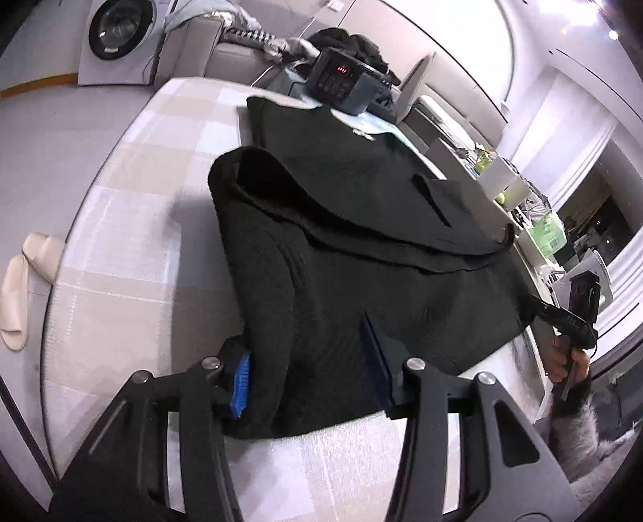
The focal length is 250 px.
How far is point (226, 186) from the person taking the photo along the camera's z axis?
0.462 ft

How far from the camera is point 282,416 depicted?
0.335 ft

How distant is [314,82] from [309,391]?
1.008 m

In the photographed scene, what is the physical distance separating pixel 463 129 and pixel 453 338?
117.31 inches

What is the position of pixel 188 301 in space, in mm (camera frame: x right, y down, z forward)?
(-75, 29, 131)

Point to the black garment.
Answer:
[362,225]

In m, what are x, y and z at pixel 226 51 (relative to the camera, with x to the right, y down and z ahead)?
(-0.495, -1.141, 0.979)

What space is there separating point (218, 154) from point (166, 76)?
160.1 cm

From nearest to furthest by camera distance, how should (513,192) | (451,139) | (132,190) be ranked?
1. (132,190)
2. (513,192)
3. (451,139)

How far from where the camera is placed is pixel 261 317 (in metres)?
0.102

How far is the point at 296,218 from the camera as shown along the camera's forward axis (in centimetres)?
18.4

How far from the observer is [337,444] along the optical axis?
0.108 metres

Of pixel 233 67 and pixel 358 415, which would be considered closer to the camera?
pixel 358 415

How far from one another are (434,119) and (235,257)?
8.722 feet

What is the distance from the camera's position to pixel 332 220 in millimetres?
203

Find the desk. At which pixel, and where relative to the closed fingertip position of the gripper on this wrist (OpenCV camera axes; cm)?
(133, 225), offset (-12.6, -5.3, 0.7)

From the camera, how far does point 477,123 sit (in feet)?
8.493

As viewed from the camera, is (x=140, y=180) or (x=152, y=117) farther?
(x=152, y=117)

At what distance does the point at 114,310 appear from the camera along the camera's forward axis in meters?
0.102
